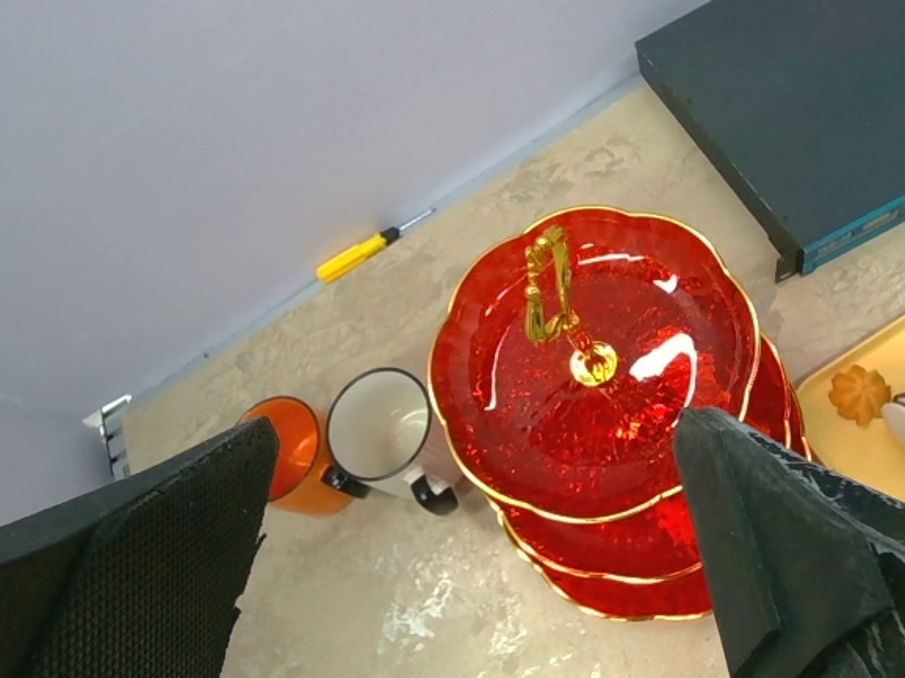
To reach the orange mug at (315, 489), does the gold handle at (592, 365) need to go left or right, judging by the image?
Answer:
left
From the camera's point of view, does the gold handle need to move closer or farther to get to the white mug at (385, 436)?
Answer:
farther
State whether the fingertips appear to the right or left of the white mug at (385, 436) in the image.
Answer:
right
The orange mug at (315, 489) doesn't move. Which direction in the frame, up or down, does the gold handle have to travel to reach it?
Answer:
down
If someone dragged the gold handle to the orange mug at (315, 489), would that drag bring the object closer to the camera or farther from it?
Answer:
farther
